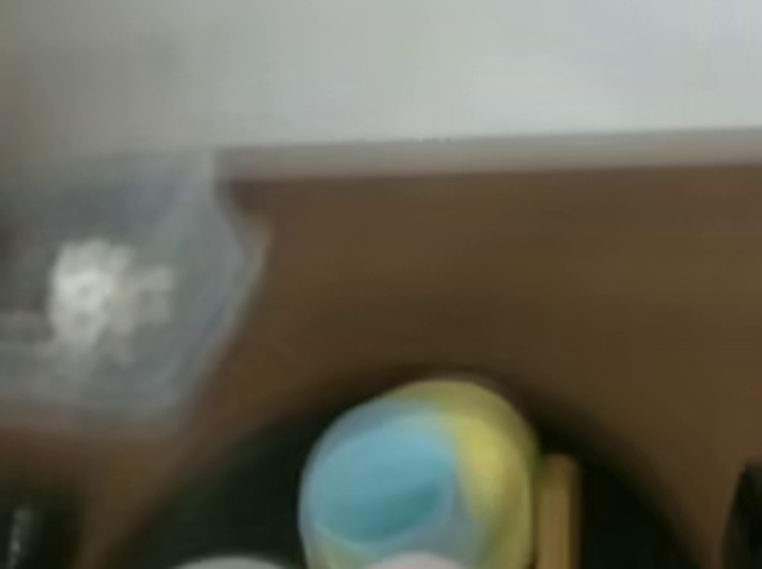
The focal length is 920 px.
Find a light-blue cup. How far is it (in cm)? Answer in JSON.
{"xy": [383, 508], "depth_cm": 42.6}
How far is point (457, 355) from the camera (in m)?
0.596
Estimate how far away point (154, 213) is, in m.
0.842
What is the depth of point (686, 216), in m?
0.604
